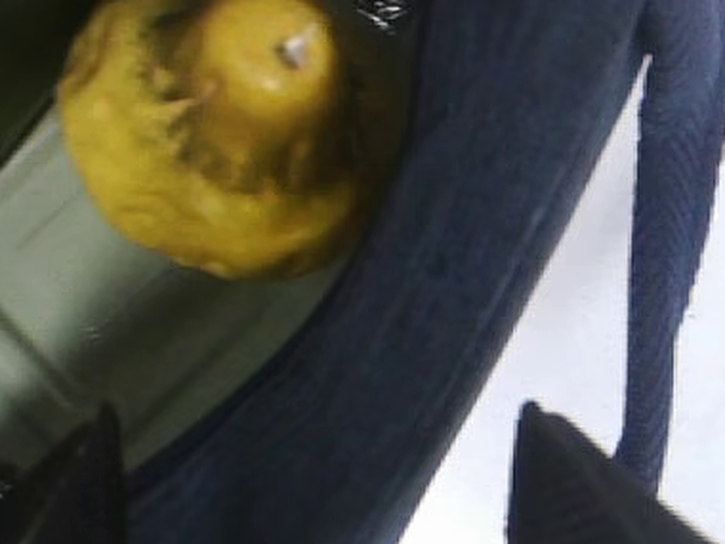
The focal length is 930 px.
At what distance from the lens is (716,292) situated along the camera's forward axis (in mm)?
325

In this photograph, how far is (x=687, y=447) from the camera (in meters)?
0.325

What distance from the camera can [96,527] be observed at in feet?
0.330

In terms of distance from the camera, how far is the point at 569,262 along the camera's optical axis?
32.1 centimetres

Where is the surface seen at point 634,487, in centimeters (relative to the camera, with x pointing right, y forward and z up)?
(2.8, 9.8, -2.2)

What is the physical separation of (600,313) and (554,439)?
8.71 inches

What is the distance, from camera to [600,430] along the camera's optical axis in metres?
0.322

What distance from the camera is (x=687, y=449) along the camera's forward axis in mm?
325

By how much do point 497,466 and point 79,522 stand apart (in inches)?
9.40

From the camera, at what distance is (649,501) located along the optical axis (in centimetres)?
9.6

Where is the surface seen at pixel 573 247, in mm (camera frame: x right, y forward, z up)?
(71, 321, 8)

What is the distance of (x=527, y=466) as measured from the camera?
0.109m

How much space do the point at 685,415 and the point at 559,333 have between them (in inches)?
2.04
